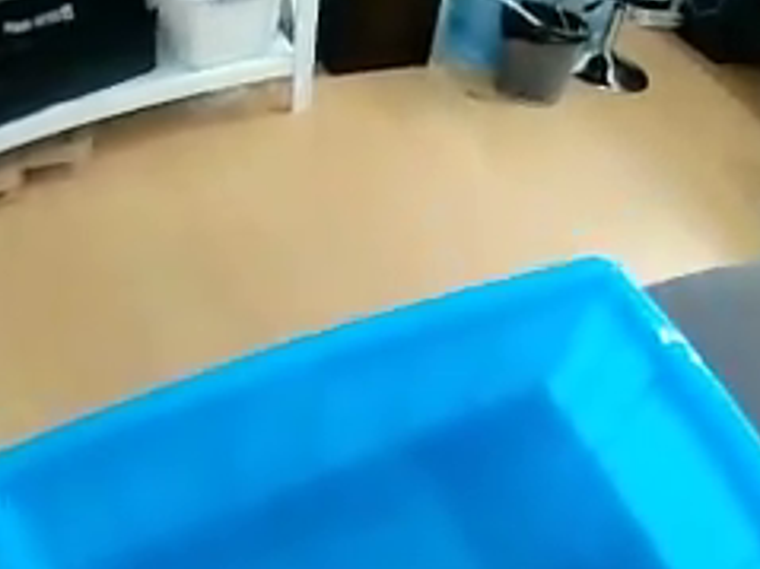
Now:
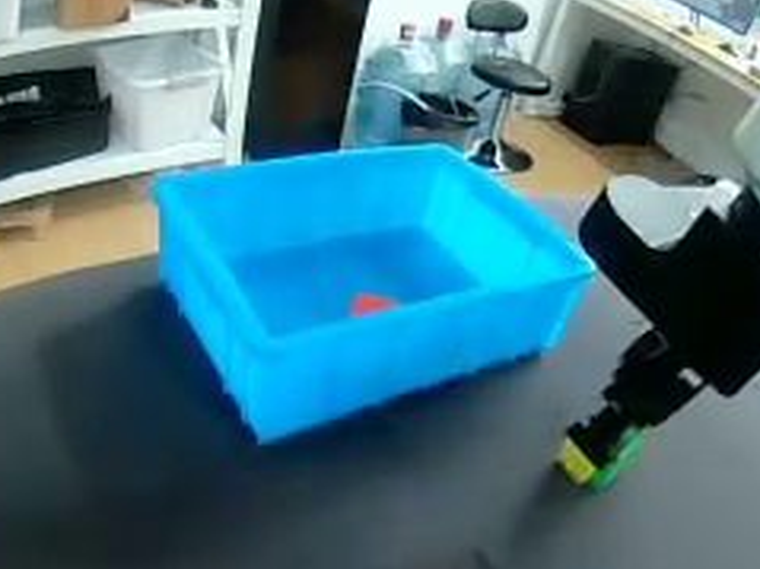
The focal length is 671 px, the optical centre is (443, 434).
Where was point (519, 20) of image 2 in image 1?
out of view
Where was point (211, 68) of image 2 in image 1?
out of view
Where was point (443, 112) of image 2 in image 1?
[550, 24]
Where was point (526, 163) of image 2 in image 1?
[641, 82]
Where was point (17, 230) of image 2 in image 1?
[53, 168]
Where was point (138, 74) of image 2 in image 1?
out of view
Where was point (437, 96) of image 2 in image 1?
[542, 5]
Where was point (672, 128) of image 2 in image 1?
out of view
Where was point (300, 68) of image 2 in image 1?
out of view
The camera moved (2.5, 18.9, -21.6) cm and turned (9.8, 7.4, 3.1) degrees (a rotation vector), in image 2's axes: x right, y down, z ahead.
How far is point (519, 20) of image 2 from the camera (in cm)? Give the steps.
In image 1: out of view, so can't triangulate
Depth ≈ 211.8 cm
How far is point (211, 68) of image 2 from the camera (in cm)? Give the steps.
In image 1: out of view, so can't triangulate
Depth ≈ 156.8 cm
